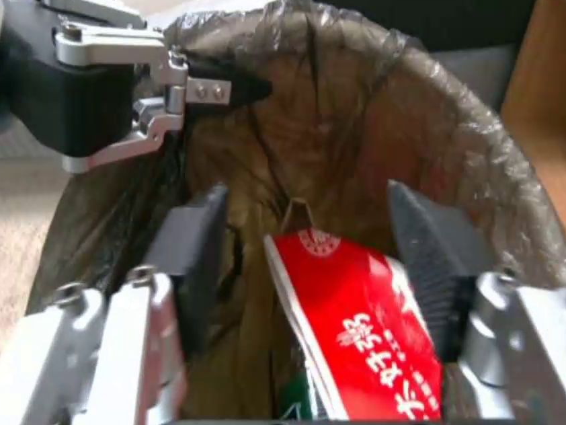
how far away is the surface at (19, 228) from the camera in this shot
The camera is 33.1 inches from the surface at (19, 228).
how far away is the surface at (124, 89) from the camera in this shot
The camera is 5.8 inches from the surface at (124, 89).
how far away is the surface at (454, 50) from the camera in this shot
The camera is 23.5 inches from the surface at (454, 50).
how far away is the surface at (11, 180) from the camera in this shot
The camera is 37.3 inches from the surface at (11, 180).
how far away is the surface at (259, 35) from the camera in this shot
The camera is 7.0 inches from the surface at (259, 35).
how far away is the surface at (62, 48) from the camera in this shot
The camera is 4.9 inches from the surface at (62, 48).
